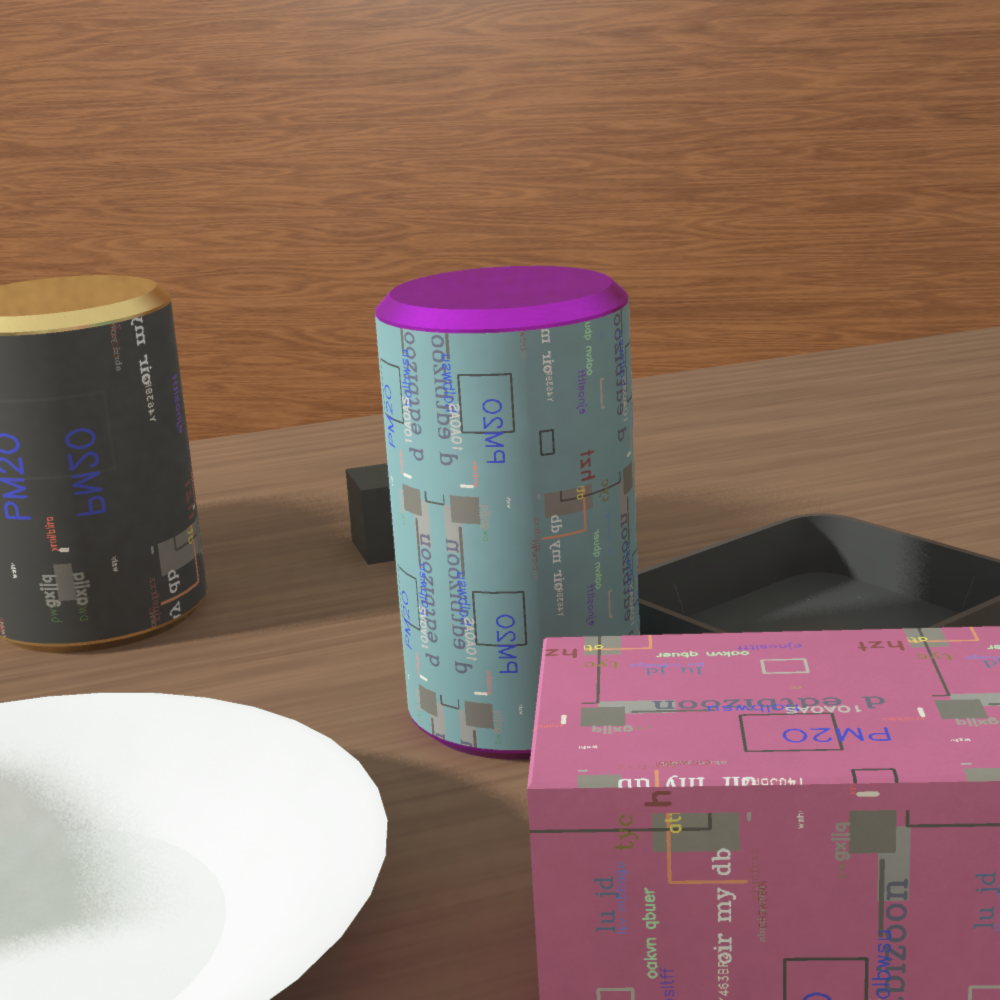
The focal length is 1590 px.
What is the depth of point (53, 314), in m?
0.476
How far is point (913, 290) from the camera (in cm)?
288.8
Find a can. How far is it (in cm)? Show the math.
Location: (506, 486)
Opposite edges: (393, 522), (635, 502)
Apparent size = √((635 - 393)² + (522 - 502)²) = 243 px
Real size ≈ 6.4 cm
Distance = focal length × real size / apparent size = 1590 × 6.4 / 243 = 41.9 cm
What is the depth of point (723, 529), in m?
0.585
